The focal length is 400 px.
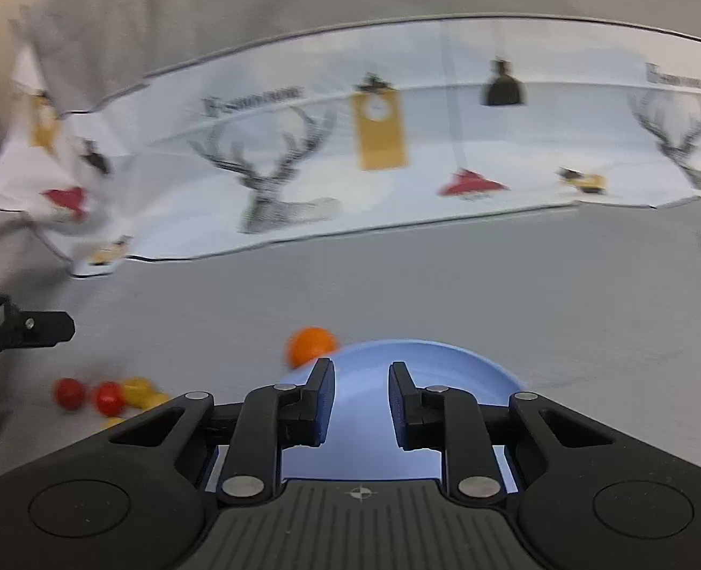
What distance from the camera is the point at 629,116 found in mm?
434

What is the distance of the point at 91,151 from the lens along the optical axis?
18.06 inches

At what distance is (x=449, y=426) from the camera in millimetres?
82

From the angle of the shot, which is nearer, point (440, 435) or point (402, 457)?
point (440, 435)

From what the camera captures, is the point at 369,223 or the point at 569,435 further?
the point at 369,223

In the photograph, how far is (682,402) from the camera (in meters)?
0.21

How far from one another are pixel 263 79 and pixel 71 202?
29.9 cm

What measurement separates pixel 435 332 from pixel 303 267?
15.2 centimetres

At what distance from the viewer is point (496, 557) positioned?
4.2 cm

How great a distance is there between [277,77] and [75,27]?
0.35 meters

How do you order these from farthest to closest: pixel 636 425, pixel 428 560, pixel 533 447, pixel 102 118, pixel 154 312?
pixel 102 118 > pixel 154 312 > pixel 636 425 > pixel 533 447 > pixel 428 560

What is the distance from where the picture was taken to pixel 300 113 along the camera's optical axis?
1.593ft

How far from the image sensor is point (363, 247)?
1.327 ft

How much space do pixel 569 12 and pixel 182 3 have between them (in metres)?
0.51

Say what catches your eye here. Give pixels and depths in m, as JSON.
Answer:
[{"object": "mandarin", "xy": [311, 343], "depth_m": 0.297}, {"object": "grey cloth", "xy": [473, 282], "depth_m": 0.344}, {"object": "blue plate", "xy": [420, 362], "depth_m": 0.277}]

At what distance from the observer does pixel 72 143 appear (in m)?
0.42

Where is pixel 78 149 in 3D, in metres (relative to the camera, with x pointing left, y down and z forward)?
(0.374, -0.182, 0.431)

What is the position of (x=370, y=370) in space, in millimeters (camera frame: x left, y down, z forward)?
(-14, 61, 282)
